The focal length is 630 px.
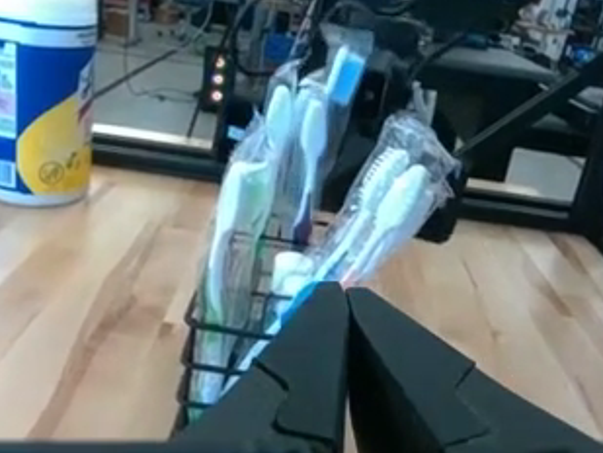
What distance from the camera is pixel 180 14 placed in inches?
192.62

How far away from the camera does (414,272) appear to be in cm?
67.9

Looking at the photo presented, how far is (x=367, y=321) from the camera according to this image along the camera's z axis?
9.1 cm

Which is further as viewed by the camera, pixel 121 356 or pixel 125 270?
pixel 125 270

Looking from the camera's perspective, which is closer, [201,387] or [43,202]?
[201,387]

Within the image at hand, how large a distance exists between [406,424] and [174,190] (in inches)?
29.10

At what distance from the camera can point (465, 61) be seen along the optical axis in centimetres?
133.7

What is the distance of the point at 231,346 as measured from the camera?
330 mm

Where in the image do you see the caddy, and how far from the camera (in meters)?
(344, 303), 0.098 meters

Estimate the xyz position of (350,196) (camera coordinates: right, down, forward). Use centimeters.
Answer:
(2.5, -1.6, 33.0)

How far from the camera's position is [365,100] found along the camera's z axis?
0.444m

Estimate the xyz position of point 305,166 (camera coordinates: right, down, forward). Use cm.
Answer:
(0.2, -3.4, 36.3)

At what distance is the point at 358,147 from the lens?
0.455 m

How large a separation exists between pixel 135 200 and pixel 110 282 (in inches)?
7.84

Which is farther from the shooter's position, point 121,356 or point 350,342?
point 121,356

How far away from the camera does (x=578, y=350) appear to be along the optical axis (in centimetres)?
58.1

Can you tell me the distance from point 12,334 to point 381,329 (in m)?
0.443
